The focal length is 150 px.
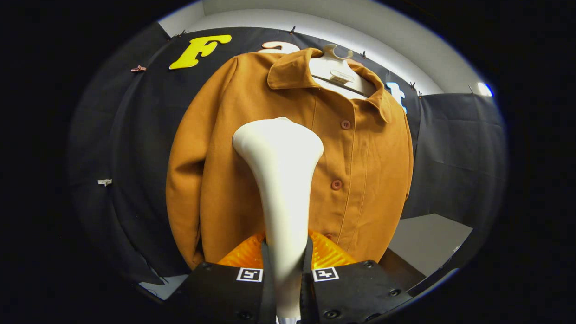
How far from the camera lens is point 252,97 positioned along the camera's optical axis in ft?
0.605

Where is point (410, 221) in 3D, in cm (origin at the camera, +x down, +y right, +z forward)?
(24.0, 44.1, 37.0)

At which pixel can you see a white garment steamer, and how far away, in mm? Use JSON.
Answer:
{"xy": [281, 179], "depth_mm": 112}

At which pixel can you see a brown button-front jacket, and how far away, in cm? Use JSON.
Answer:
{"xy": [364, 179], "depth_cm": 21.4}

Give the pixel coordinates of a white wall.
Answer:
(397, 35)

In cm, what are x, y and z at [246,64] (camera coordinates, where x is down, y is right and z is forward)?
(-18.3, -6.7, 19.1)

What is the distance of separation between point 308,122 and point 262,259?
0.608ft

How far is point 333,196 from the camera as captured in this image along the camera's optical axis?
0.205 meters

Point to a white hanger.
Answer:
(337,68)

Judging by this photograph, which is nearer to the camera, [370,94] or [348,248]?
[348,248]

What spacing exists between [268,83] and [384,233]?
0.362 m

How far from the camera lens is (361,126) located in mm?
210

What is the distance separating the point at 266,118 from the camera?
187 mm

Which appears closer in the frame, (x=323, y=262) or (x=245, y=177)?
(x=323, y=262)

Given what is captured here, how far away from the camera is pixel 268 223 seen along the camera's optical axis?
0.106m

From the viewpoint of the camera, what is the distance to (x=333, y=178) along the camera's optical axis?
0.204m

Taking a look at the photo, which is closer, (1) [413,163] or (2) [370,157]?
(2) [370,157]

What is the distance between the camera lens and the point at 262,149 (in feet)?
0.390

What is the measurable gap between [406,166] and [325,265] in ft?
0.919

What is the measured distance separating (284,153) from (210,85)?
0.180 m

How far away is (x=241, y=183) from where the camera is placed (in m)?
0.177
